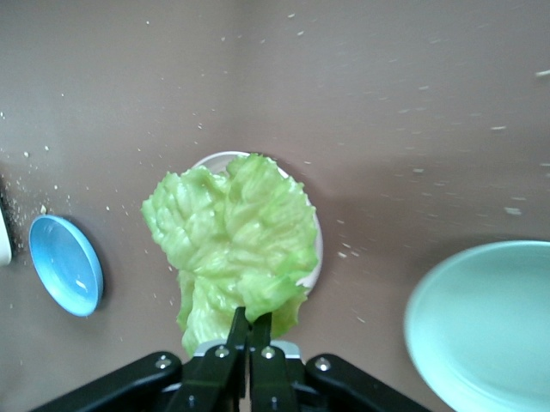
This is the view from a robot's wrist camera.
Find the depth of the point at (x=244, y=127).
Approximately 14.7 in

Report the depth value at the point at (x=393, y=238).
Approximately 13.0 in

dist the point at (x=153, y=312) to the point at (x=498, y=372)?
Approximately 19.0 in

If I drew a straight line from the point at (x=393, y=238) to the point at (x=28, y=26), how long would it be?
Approximately 23.7 in

How far is the point at (x=498, y=372) from where the picture was taken?
Approximately 12.3 in

Estimate the distance from the camera to the point at (x=400, y=116).
Approximately 11.7 in

